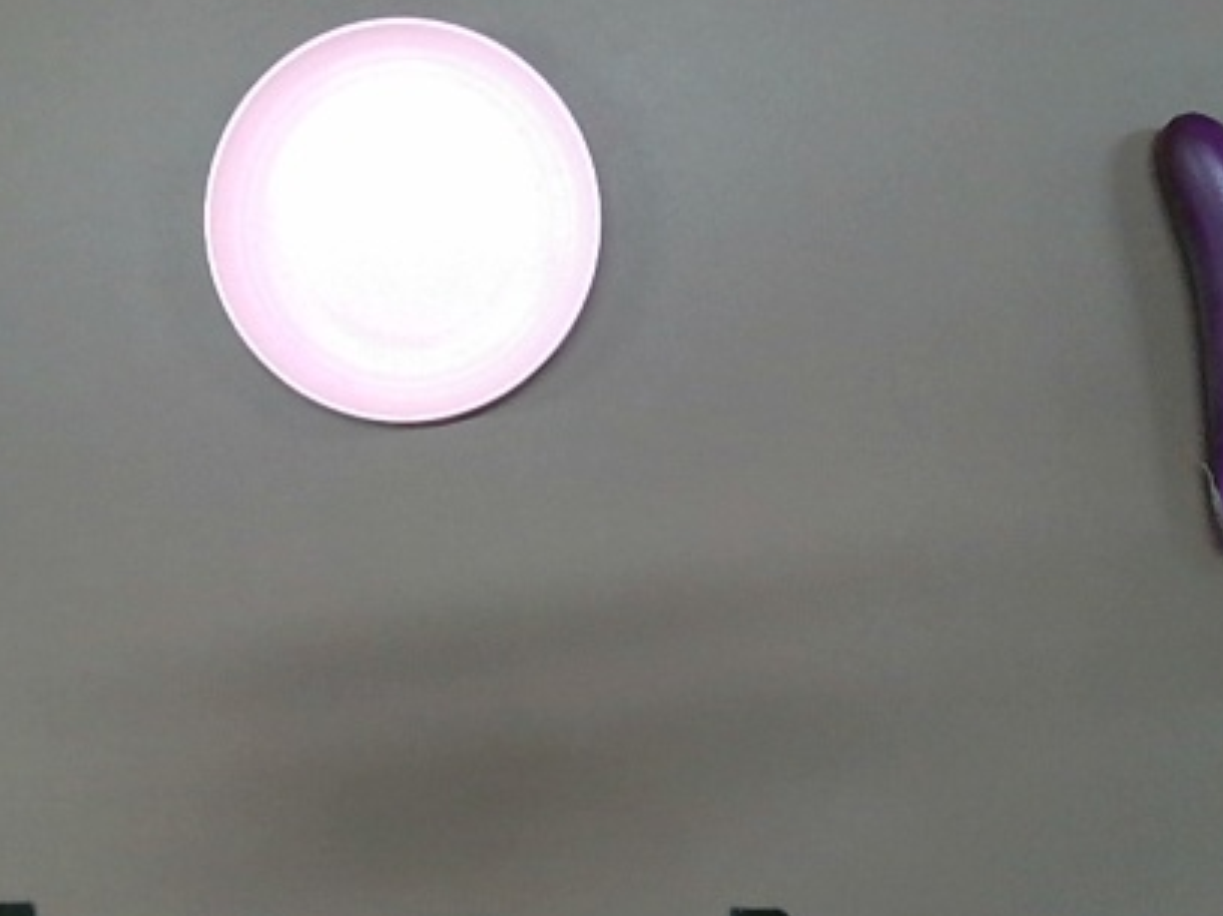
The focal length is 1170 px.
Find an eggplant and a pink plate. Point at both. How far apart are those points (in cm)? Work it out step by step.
Eggplant: pixel (1221, 208), depth ≈ 55.3 cm
Pink plate: pixel (401, 202), depth ≈ 59.2 cm
Difference in the image plane ≈ 39.5 cm
Depth difference = 59.2 − 55.3 = 3.9 cm
Straight-line distance = √(difference in the image plane² + depth difference²) = √(39.5² + 3.9²) = 39.7 cm
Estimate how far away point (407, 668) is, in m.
0.635
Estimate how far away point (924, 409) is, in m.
0.607
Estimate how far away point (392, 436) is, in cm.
61.8
